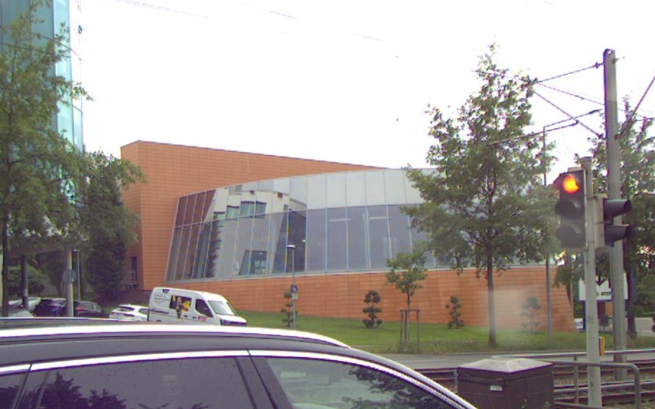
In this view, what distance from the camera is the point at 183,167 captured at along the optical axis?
65575 mm

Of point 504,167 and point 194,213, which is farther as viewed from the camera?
point 194,213

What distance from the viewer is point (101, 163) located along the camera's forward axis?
25236mm

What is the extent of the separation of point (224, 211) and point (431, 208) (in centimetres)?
2589

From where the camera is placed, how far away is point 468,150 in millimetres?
37186

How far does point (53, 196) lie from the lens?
22793mm

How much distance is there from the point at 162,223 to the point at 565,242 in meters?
57.1

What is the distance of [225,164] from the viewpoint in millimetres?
68928

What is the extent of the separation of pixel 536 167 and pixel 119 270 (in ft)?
114

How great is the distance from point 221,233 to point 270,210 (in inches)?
608

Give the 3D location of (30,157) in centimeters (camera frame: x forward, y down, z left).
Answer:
(2264, -146, 922)

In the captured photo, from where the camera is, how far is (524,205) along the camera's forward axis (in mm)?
35925

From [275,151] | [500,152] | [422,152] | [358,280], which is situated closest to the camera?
[500,152]

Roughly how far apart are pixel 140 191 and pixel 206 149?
322 inches

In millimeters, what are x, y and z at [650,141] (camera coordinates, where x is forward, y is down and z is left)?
(48258, -3296, -18465)

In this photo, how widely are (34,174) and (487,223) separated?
22.3 metres

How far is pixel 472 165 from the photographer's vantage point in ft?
123

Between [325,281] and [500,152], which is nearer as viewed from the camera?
[500,152]

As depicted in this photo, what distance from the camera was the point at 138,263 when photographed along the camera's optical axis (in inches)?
2419

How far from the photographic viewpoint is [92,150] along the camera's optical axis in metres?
25.7

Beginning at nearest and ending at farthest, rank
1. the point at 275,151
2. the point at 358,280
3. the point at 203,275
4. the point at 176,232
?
the point at 358,280 < the point at 203,275 < the point at 176,232 < the point at 275,151

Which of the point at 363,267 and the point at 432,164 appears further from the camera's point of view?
the point at 363,267

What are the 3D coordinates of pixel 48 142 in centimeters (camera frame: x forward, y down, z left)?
(2368, -199, 899)
